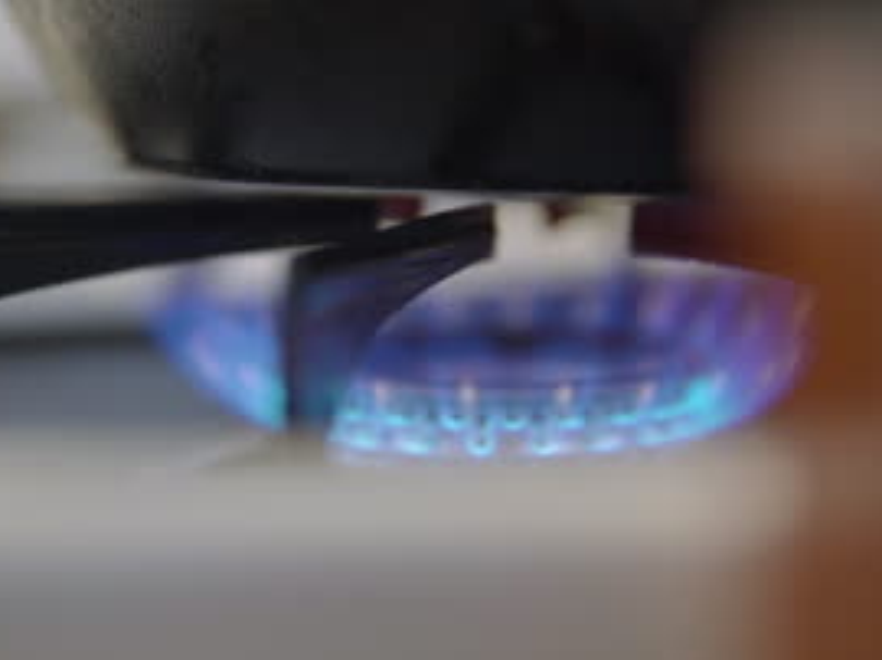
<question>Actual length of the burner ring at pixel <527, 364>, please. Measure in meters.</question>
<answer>At full length, the burner ring at pixel <527, 364> measures close to 0.095 meters.</answer>
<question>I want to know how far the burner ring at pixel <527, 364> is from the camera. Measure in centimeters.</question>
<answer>The distance from the camera to the burner ring at pixel <527, 364> is 38.4 centimeters.</answer>
